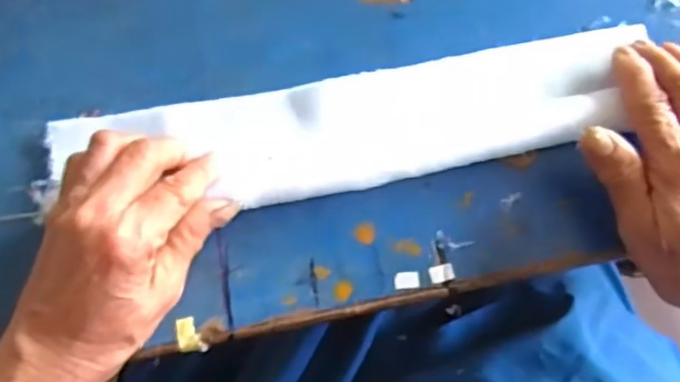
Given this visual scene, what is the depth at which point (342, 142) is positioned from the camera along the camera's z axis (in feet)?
1.063

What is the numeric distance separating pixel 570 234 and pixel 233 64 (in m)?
0.209

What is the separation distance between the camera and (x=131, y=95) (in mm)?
344

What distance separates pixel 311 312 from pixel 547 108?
0.166m

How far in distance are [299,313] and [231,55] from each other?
15.3 cm

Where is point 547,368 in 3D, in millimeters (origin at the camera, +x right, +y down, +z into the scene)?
(122, 104, 357)

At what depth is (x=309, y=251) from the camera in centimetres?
31.9

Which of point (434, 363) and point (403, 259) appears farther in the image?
point (434, 363)

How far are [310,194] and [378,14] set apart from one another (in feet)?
0.389

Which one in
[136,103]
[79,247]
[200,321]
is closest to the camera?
[79,247]

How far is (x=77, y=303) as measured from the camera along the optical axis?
0.843 feet

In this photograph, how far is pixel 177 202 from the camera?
0.912 ft

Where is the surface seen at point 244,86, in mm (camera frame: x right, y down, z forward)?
(-55, -60, 349)

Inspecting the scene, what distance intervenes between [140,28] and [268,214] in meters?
0.136

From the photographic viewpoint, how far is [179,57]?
0.351m

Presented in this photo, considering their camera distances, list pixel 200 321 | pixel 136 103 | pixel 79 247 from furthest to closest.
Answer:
pixel 136 103, pixel 200 321, pixel 79 247

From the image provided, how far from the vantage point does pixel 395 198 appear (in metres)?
0.324

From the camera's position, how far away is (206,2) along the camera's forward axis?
0.356 metres

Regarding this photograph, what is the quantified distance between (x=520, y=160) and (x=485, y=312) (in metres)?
0.109

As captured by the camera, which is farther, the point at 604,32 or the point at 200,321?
the point at 604,32

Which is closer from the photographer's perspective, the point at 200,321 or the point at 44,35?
the point at 200,321

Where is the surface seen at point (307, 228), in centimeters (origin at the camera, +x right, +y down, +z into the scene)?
(-1.7, 2.0, 32.0)

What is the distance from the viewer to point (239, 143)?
1.051 feet
